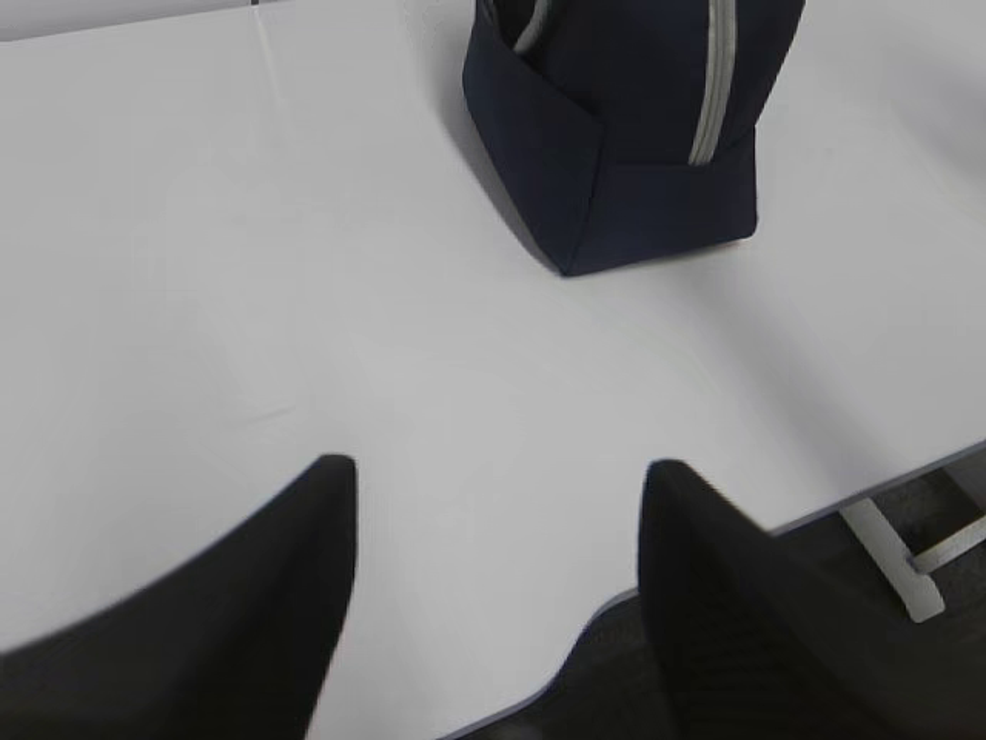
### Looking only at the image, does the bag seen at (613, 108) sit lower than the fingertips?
no

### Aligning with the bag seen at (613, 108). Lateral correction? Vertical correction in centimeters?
6.1 right, 4.4 up

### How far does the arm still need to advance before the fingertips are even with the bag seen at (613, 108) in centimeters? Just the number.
32.9

